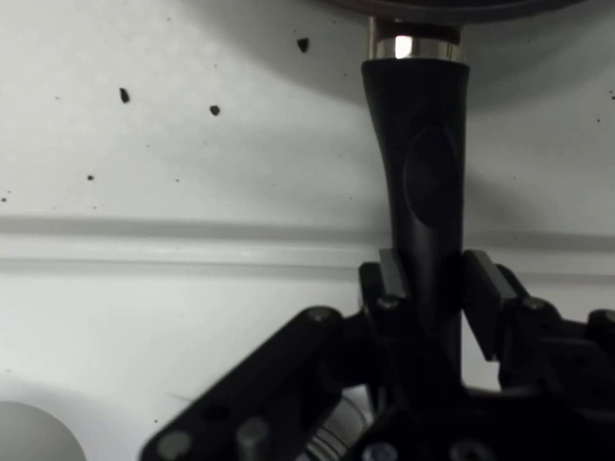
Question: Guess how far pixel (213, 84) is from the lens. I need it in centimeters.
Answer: Pixel (213, 84) sits about 22.9 cm away.

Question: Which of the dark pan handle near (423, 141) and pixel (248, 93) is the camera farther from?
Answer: Pixel (248, 93), it's more distant.

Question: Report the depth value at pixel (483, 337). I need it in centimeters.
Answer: 13.7 cm or so.

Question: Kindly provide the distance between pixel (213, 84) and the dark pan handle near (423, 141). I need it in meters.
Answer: Approximately 0.114 m.

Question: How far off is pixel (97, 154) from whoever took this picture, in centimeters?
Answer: I'd estimate 23.3 cm.

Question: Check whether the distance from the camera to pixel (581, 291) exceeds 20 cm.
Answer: Yes.

